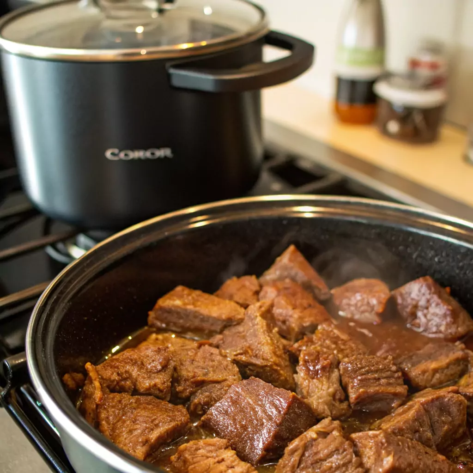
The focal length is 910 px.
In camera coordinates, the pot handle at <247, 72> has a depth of 76.2 cm.
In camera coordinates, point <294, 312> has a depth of 76.5 cm.
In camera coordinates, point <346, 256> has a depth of 81.9 cm.
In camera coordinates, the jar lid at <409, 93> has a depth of 96.6 cm.
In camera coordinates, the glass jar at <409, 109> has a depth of 98.4 cm.
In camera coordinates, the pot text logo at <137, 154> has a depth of 78.5 cm.
